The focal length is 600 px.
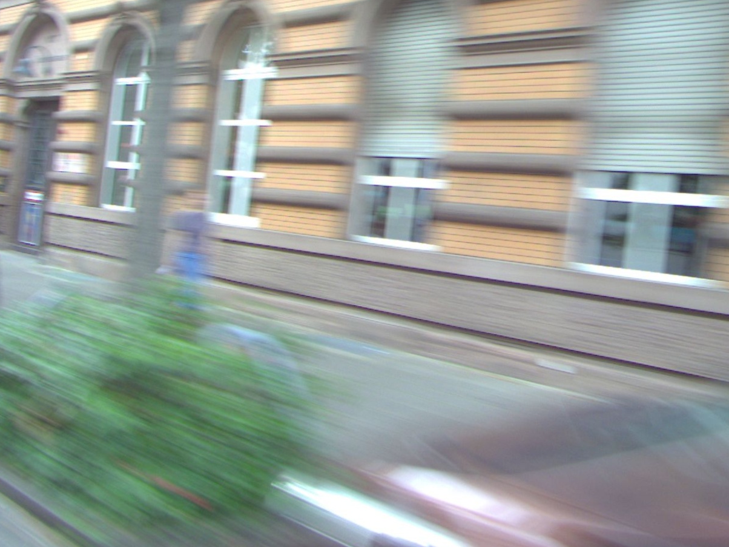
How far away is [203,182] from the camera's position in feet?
33.5

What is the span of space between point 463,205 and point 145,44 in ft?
12.3

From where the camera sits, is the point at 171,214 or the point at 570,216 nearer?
the point at 171,214

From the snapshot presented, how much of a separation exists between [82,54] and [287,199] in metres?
6.55

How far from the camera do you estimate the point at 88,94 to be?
12164 millimetres

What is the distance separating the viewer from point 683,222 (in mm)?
11200

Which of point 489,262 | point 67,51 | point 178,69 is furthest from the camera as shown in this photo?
point 67,51

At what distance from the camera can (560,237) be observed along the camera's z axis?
6059mm

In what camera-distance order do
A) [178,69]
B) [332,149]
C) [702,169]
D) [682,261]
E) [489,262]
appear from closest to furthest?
[178,69] < [702,169] < [489,262] < [332,149] < [682,261]

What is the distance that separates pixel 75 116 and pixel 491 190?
9051 mm

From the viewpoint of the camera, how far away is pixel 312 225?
833cm

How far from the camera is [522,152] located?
6.36 metres

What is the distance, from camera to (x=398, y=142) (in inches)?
310

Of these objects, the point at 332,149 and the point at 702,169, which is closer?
the point at 702,169

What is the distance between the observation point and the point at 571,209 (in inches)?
241

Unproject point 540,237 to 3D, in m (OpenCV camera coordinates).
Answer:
(1.90, -0.38, 6.22)

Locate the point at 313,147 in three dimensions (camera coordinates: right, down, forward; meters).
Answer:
(-0.67, -1.68, 8.40)

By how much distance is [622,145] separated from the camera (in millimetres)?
6000

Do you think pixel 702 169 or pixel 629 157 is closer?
pixel 702 169

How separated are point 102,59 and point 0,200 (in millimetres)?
4594

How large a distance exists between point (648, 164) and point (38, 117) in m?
13.5

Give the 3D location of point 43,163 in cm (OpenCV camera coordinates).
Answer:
(-694, -235, 1424)

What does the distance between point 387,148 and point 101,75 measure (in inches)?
274
